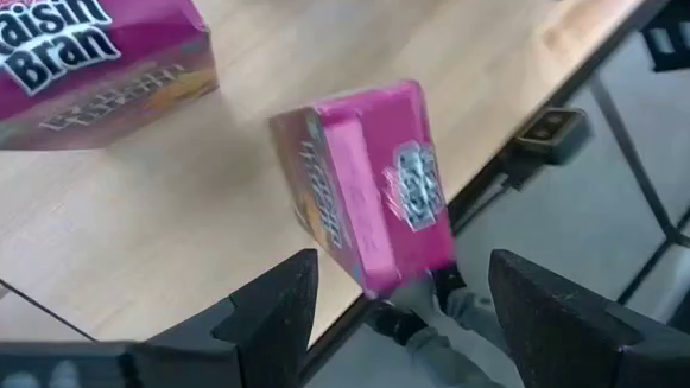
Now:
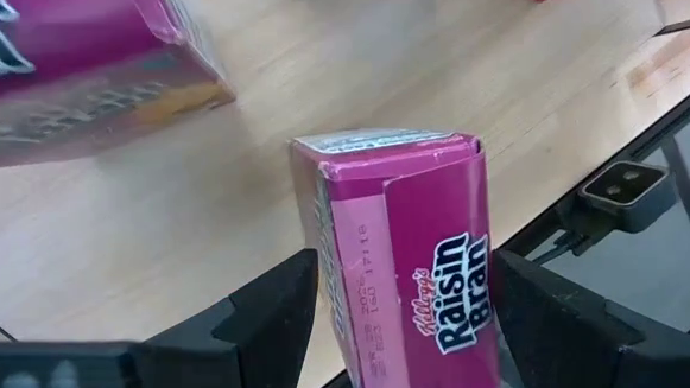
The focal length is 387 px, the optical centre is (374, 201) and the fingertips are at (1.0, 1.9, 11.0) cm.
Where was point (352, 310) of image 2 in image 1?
[345, 209]
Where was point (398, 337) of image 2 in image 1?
[379, 224]
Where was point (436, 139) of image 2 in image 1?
[388, 85]
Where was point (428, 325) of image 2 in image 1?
[401, 210]
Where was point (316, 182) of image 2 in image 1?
[308, 125]
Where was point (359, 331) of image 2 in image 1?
[354, 221]
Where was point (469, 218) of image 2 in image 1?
[418, 133]
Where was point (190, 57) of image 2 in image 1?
[208, 43]
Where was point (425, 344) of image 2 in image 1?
[401, 225]
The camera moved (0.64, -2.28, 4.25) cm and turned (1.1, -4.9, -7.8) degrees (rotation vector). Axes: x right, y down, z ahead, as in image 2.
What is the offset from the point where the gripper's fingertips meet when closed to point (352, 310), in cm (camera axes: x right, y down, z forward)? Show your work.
In image 1: (345, 209)
Lens distortion: small
With the camera's turn undone = (345, 209) rotated by (-1.1, 4.9, 7.8) degrees = (377, 215)
Shift in y = 215 - 310 = -95 px
Pixels from centre = 215 - 201 = 14 px
Depth = (focal length · move down - pixels from centre · move ahead) / shift = (387 · (-2.28) - 14 · 4.25) / (-95) = (-882.36 - 59.5) / (-95) = -941.86 / (-95) = 9.9 cm
Right of the camera = (x - centre x) · depth / focal length = (352 - 374) · 9.9 / 387 = -0.6 cm
Down from the camera = (y - centre y) · depth / focal length = (310 - 201) · 9.9 / 387 = 2.8 cm
From the fingertips = (right, down, depth) - fingertips = (-0.6, 2.8, 9.9) - (1.0, 1.9, 11.0) = (-1.6, 0.9, -1.1) cm
Would closing now pinch that exact spot? yes
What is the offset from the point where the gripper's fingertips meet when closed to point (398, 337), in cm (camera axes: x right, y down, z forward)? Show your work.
In image 1: (379, 224)
Lens distortion: small
With the camera's turn undone = (379, 224) rotated by (-1.1, 4.9, 7.8) degrees = (408, 234)
Shift in y = 234 - 337 = -103 px
Pixels from centre = 234 - 201 = 33 px
Depth = (focal length · move down - pixels from centre · move ahead) / shift = (387 · (-2.28) - 33 · 4.25) / (-103) = (-882.36 - 140.25) / (-103) = -1022.61 / (-103) = 9.9 cm
Right of the camera = (x - centre x) · depth / focal length = (398 - 374) · 9.9 / 387 = 0.6 cm
Down from the camera = (y - centre y) · depth / focal length = (337 - 201) · 9.9 / 387 = 3.5 cm
From the fingertips = (right, down, depth) - fingertips = (0.6, 3.5, 9.9) - (1.0, 1.9, 11.0) = (-0.4, 1.6, -1.1) cm
Would closing now pinch that exact spot? maybe
